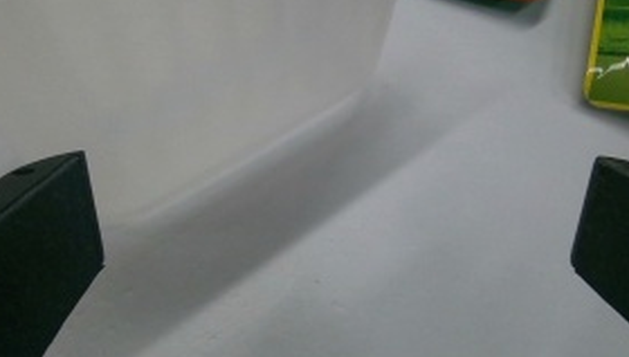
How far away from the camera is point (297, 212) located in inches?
6.56

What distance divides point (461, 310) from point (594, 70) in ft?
0.378

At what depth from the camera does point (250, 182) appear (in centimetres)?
17.3

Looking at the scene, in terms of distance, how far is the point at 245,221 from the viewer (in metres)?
0.164

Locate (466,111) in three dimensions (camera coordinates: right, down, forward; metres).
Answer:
(0.060, -0.027, 0.196)

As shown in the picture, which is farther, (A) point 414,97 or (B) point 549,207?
(A) point 414,97

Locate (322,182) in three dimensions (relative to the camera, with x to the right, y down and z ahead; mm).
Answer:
(3, 2, 174)

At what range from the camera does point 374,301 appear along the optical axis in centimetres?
14.8

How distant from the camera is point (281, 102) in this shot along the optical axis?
0.166m

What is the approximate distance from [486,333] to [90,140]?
122mm

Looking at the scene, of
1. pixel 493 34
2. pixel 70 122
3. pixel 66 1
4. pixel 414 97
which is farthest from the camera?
pixel 493 34

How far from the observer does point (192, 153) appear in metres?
0.153

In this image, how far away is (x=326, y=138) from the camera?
18.6 cm

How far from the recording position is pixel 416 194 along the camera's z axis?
0.172 meters

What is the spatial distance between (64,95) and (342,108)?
0.111m

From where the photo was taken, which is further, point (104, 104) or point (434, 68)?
point (434, 68)

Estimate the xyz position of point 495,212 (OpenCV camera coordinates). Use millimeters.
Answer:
(62, 12, 168)

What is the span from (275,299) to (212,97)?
0.207 ft

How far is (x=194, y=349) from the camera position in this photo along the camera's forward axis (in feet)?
0.458

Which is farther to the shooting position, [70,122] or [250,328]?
[250,328]

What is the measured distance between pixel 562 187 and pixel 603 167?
9.5 cm

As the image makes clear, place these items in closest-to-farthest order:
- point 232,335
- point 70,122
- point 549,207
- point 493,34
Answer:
1. point 70,122
2. point 232,335
3. point 549,207
4. point 493,34

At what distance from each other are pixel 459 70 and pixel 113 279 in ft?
0.521
